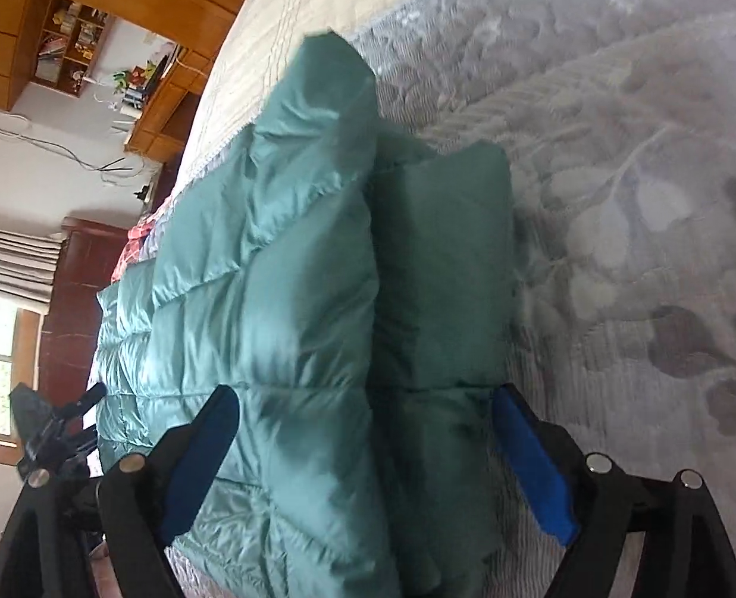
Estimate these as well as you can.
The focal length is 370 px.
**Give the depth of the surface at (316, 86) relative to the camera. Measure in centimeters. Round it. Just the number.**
13

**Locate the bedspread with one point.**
(663, 261)

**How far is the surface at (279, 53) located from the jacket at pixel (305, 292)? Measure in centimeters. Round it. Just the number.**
40

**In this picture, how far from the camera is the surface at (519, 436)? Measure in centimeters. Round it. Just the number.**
9

